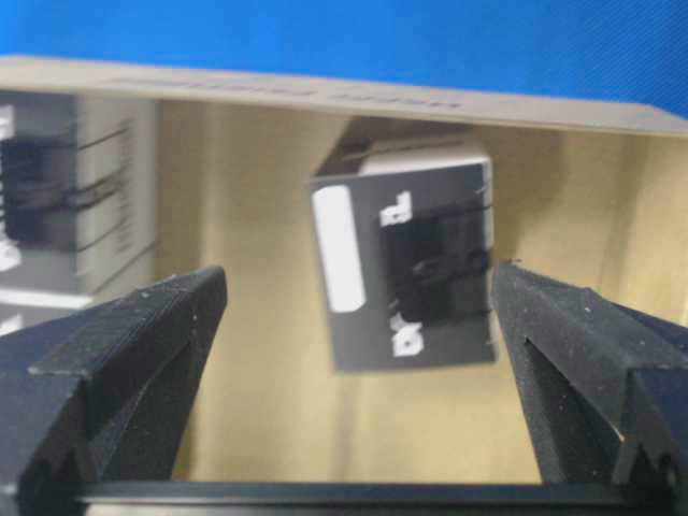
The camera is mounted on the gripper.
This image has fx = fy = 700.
box (x, y) = (411, 259)
depth at pixel (676, 357) (m) = 0.094
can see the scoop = nope
